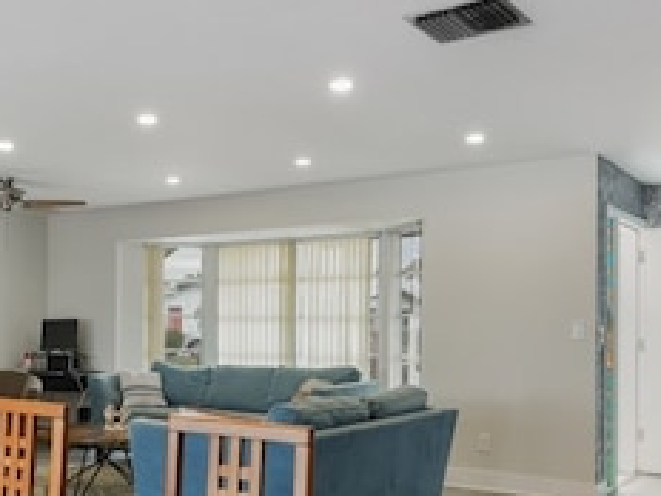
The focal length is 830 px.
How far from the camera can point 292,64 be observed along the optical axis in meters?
3.85

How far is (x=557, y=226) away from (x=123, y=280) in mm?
4328

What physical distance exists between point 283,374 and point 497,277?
6.21 feet

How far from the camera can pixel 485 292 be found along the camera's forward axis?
255 inches

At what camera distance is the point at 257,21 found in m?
3.31

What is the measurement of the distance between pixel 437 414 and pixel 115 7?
276cm

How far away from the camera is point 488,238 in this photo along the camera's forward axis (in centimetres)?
648

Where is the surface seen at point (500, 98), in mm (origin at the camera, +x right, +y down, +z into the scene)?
(828, -743, 4570)

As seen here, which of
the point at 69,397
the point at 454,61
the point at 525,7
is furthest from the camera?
the point at 69,397

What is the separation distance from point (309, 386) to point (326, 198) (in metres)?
1.84

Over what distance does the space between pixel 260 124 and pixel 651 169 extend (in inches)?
130

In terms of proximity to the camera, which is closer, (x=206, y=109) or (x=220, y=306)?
(x=206, y=109)

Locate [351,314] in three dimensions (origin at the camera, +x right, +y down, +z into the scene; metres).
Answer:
(0.16, 0.63, 7.71)

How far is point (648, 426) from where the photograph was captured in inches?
285

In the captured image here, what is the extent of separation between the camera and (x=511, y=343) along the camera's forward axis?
6329mm

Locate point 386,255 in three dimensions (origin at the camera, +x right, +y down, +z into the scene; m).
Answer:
(0.44, 0.08, 7.40)

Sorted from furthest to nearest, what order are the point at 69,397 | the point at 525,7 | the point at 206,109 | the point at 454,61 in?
the point at 69,397, the point at 206,109, the point at 454,61, the point at 525,7

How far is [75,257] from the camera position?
341 inches

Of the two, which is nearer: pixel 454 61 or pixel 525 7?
pixel 525 7

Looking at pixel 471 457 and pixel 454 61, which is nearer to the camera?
pixel 454 61

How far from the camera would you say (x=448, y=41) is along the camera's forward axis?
11.8ft

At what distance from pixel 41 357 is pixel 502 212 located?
473cm

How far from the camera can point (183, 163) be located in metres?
6.15
